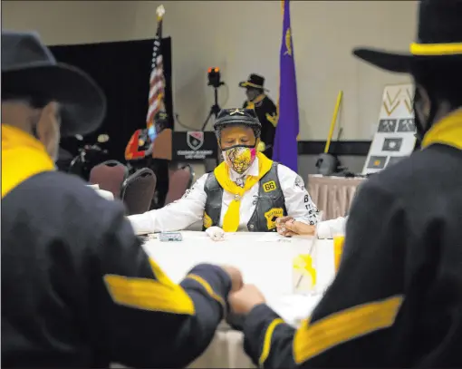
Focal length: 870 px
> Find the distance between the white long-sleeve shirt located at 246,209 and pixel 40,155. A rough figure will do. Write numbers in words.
One hundred eighty centimetres.
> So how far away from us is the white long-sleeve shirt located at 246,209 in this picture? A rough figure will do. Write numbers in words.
Three hundred ninety-seven centimetres.
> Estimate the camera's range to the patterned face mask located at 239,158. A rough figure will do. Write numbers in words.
Three hundred ninety-four centimetres.
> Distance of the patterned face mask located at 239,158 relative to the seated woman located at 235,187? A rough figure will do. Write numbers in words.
Fourteen centimetres.
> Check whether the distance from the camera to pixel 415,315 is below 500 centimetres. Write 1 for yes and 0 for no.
1
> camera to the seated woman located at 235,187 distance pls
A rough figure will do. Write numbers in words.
Three hundred ninety-nine centimetres.
